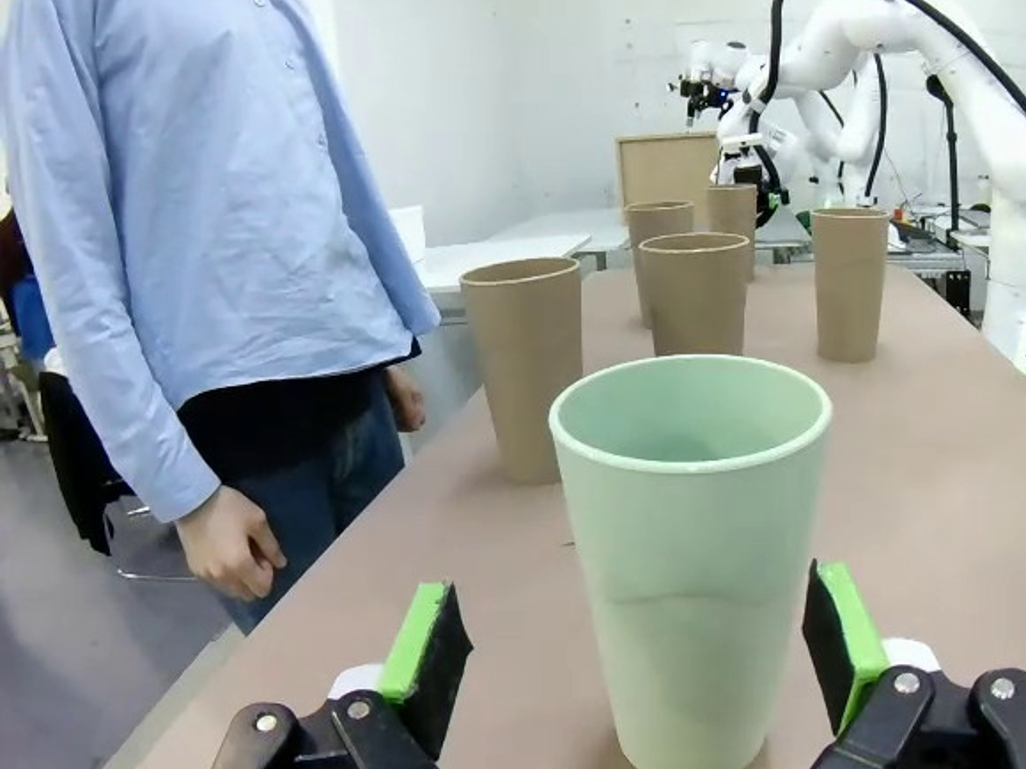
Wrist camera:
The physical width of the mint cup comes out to 7 centimetres.
